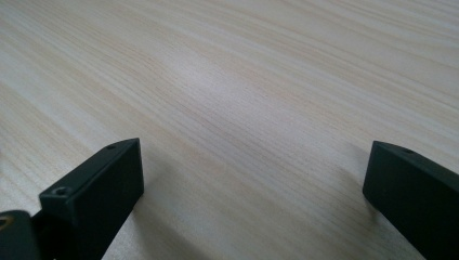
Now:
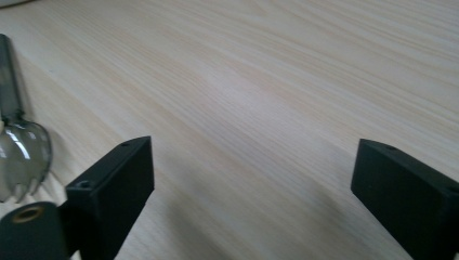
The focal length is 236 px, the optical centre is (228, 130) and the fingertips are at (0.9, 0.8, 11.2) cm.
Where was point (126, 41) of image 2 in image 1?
[72, 22]
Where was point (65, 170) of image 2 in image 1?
out of view
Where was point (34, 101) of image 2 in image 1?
out of view
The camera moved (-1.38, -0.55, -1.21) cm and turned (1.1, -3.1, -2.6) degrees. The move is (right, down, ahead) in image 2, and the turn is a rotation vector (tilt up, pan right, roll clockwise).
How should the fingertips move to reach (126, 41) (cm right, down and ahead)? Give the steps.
Match in image 1: (72, 22)
Lens distortion: small
Without the rotation = (72, 22) rotated by (-1.1, 3.1, 2.6) degrees = (96, 24)
Parallax in x = 96 - 126 = -30 px
Pixels from centre = 96 - 228 = -132 px
Depth = (focal length · move right - pixels from centre · move ahead) / parallax = (236 · (-1.38) - (-132) · (-1.21)) / (-30) = (-325.68 - 159.72) / (-30) = -485.4 / (-30) = 16.2 cm
Right of the camera = (x - centre x) · depth / focal length = (126 - 228) · 16.2 / 236 = -7.0 cm
Down from the camera = (y - centre y) · depth / focal length = (41 - 130) · 16.2 / 236 = -6.1 cm
Offset = (right, down, depth) - fingertips = (-7.0, -6.1, 16.2) - (0.9, 0.8, 11.2) = (-7.9, -6.9, 5.0) cm
If I closed now, would that point be between the fingertips? no
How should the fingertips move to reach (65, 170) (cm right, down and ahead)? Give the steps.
Match in image 1: out of view, so can't triangulate
Depth ≈ 11.9 cm
Right of the camera = (x - centre x) · depth / focal length = (65 - 228) · 11.9 / 236 = -8.2 cm
Down from the camera = (y - centre y) · depth / focal length = (170 - 130) · 11.9 / 236 = 2.0 cm
Offset = (right, down, depth) - fingertips = (-8.2, 2.0, 11.9) - (0.9, 0.8, 11.2) = (-9.1, 1.2, 0.7) cm
If I closed now, would that point be between the fingertips? no
